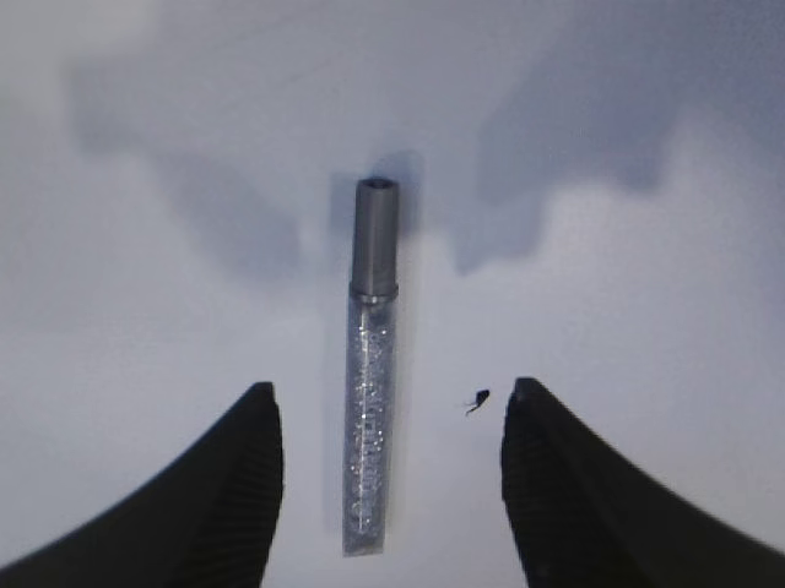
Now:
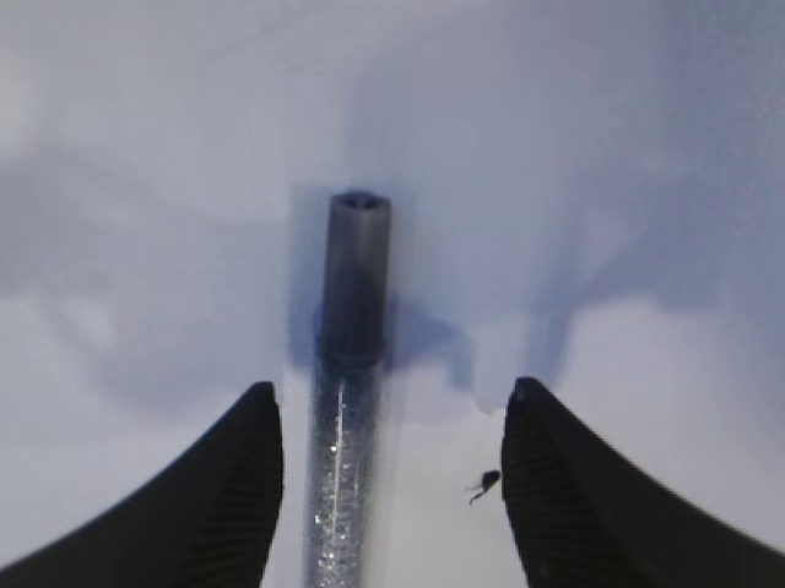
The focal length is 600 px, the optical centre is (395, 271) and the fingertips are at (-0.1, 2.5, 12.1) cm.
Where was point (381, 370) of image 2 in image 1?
[396, 307]
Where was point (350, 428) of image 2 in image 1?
[373, 348]
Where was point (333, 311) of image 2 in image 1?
[359, 262]
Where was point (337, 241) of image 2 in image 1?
[362, 212]
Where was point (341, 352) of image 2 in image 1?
[365, 293]
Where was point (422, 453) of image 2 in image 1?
[430, 376]
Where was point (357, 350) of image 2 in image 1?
[377, 293]
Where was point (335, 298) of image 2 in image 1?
[360, 252]
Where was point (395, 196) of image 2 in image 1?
[404, 178]
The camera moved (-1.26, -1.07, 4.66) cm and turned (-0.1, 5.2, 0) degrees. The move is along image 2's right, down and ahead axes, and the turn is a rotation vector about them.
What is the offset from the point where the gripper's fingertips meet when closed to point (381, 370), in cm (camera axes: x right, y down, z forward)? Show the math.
Match in image 1: (396, 307)
Lens distortion: small
Corrected for the turn = (396, 307) rotated by (0.1, -5.2, 0) degrees = (341, 306)
Parallax in y = 306 - 370 = -64 px
Pixels from centre = 306 - 271 = 35 px
Depth = (focal length * move down - pixels from centre * move ahead) / parallax = (600 * (-1.07) - 35 * 4.66) / (-64) = (-642 - 163.1) / (-64) = -805.1 / (-64) = 12.6 cm
Right of the camera = (x - centre x) * depth / focal length = (381 - 395) * 12.6 / 600 = -0.3 cm
Down from the camera = (y - centre y) * depth / focal length = (370 - 271) * 12.6 / 600 = 2.1 cm
From the fingertips = (right, down, depth) - fingertips = (-0.3, 2.1, 12.6) - (-0.1, 2.5, 12.1) = (-0.2, -0.4, 0.5) cm
Between the fingers? maybe
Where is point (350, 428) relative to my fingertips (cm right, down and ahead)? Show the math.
Match in image 1: (373, 348)
Lens distortion: small
Corrected for the turn = (373, 348) rotated by (0.1, -5.2, 0) degrees = (318, 348)
Parallax in y = 348 - 428 = -80 px
Pixels from centre = 348 - 271 = 77 px
Depth = (focal length * move down - pixels from centre * move ahead) / parallax = (600 * (-1.07) - 77 * 4.66) / (-80) = (-642 - 358.82) / (-80) = -1000.82 / (-80) = 12.5 cm
Right of the camera = (x - centre x) * depth / focal length = (350 - 395) * 12.5 / 600 = -0.9 cm
Down from the camera = (y - centre y) * depth / focal length = (428 - 271) * 12.5 / 600 = 3.3 cm
From the fingertips = (right, down, depth) - fingertips = (-0.9, 3.3, 12.5) - (-0.1, 2.5, 12.1) = (-0.8, 0.8, 0.4) cm
Between the fingers? yes
